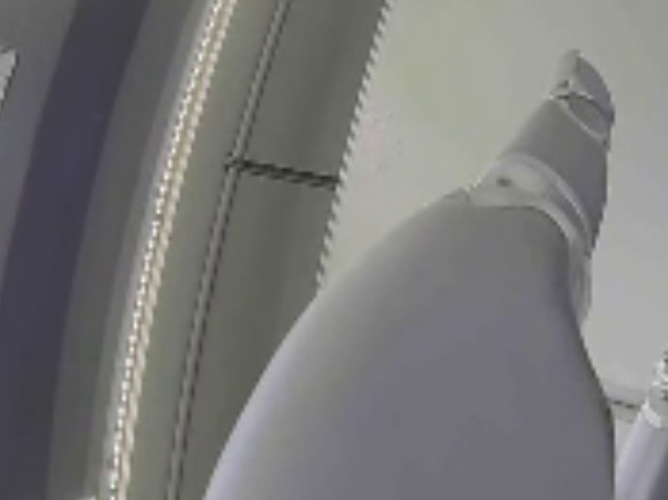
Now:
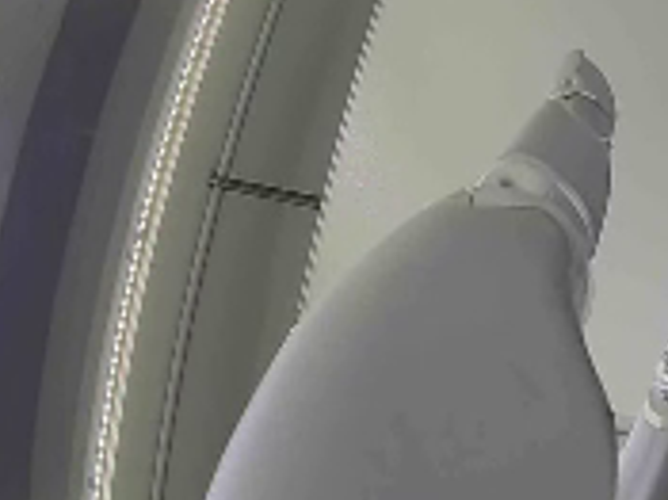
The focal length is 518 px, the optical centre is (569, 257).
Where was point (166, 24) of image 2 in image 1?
[181, 7]
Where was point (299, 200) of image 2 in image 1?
[315, 181]
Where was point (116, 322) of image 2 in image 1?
[133, 304]
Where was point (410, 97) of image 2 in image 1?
[426, 75]
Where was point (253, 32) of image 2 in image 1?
[267, 14]
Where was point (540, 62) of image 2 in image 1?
[555, 39]
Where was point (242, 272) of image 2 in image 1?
[258, 253]
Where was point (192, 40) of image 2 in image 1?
[207, 23]
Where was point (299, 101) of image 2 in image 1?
[314, 81]
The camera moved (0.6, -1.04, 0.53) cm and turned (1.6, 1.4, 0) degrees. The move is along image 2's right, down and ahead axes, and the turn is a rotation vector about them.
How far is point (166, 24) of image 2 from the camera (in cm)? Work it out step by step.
Same point in image 1: (181, 7)
Lens distortion: too large to triangulate
Depth by eye ≈ 132.0 cm
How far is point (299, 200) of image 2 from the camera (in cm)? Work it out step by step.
Same point in image 1: (315, 181)
Lens distortion: too large to triangulate
Depth by eye ≈ 140.3 cm
